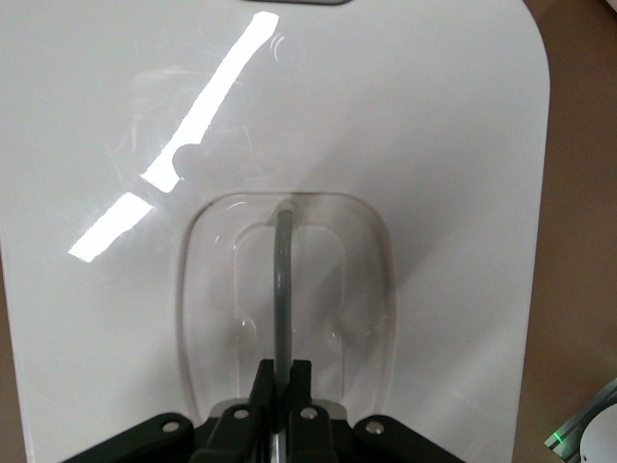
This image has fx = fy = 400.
Can you tell how far pixel [514, 141] is from the camera? Tell me briefly.
Approximately 19.4cm.

From the camera's viewpoint, is pixel [405, 368] closer in than pixel [579, 100]?
Yes

For this image, is the camera closer to pixel [57, 353] or not, when compared with pixel [468, 445]?
Yes

Need depth of pixel [463, 340] from the camera. Tell me briefly.
22.1cm or so.

At what distance from the camera does pixel [315, 161] appear? Tell me briefly.
About 19.5cm.

Pixel [405, 368] is how far from pixel [579, 100]? Tell me briefly.
Approximately 37.9cm.

